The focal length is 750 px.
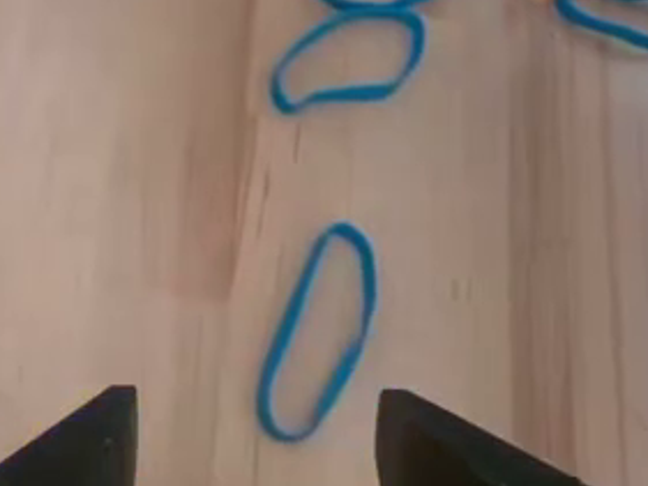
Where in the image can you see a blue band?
(317, 330)

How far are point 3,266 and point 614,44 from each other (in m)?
0.290

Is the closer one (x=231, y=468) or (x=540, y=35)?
(x=231, y=468)

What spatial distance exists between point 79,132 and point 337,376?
12.0 centimetres

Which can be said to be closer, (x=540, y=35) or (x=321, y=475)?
(x=321, y=475)

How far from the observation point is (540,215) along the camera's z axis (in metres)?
0.318

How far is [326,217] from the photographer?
27.5 cm

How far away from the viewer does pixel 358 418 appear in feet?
0.837

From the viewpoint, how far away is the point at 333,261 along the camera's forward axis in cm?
27.0

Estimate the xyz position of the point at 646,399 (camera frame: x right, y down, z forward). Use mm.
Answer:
(125, 62, 312)

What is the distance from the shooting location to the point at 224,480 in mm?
229

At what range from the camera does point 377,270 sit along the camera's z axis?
27.7cm

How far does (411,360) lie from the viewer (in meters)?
0.271

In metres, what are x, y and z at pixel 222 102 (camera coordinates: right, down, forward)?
(-0.037, -0.051, 0.271)

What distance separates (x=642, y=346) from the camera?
32.0 centimetres

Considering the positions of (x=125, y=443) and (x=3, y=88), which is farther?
(x=3, y=88)

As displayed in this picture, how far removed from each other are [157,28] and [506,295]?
0.165 meters

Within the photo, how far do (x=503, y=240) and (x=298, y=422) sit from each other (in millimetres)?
115
